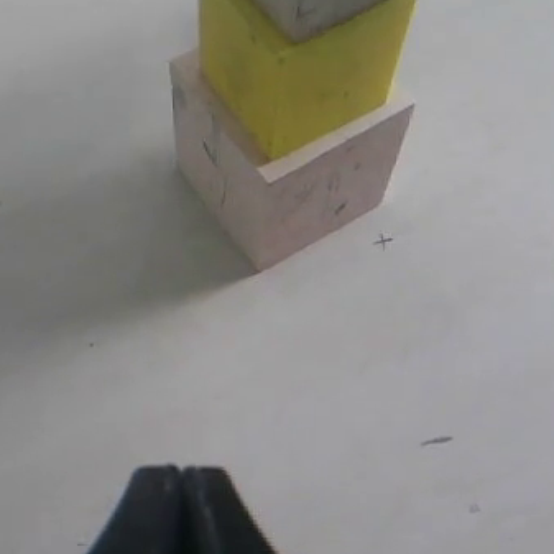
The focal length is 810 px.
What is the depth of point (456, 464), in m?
0.360
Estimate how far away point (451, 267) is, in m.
0.405
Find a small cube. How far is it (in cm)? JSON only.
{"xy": [275, 207], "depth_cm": 36.0}
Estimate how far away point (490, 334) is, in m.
0.388
